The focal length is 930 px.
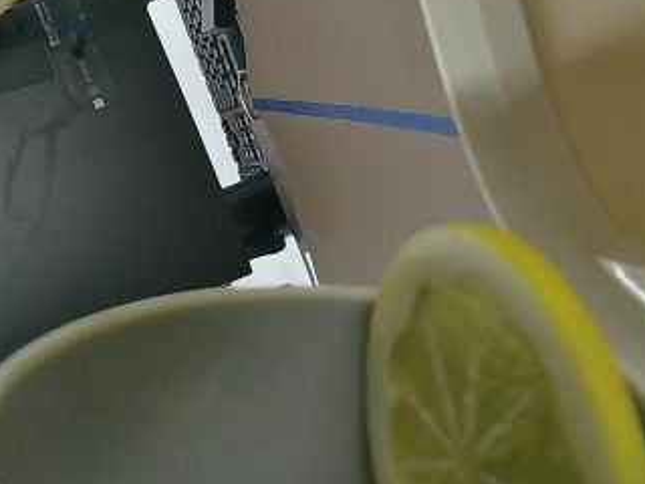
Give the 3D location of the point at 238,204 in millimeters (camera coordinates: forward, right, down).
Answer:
(902, -81, -36)

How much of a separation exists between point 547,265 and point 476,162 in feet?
0.19

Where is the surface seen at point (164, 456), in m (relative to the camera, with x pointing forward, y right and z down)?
(0.143, -0.024, 0.033)

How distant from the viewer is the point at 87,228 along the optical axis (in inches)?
29.07

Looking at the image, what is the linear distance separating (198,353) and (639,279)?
76mm

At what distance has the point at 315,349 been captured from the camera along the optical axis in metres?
0.15

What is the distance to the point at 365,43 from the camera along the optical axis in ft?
1.68

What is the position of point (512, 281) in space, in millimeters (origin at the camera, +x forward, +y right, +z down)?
(124, 24, 5)

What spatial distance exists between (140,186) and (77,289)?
3.91 inches

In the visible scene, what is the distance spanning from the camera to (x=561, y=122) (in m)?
0.18

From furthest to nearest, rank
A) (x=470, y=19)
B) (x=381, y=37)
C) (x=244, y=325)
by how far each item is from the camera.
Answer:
(x=381, y=37) → (x=470, y=19) → (x=244, y=325)

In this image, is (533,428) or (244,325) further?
(244,325)

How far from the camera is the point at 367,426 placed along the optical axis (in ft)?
0.50

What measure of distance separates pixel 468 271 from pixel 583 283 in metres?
0.05

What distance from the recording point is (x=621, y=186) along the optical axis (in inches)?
7.13

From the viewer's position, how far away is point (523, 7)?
0.17 meters

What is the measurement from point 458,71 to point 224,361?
7.1 cm

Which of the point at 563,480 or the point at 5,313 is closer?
the point at 563,480

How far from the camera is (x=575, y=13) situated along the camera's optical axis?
0.18 metres

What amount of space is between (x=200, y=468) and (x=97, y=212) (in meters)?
0.62

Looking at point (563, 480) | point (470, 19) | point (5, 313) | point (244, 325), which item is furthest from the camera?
point (5, 313)

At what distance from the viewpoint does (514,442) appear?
123 mm

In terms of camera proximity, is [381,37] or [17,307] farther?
[17,307]
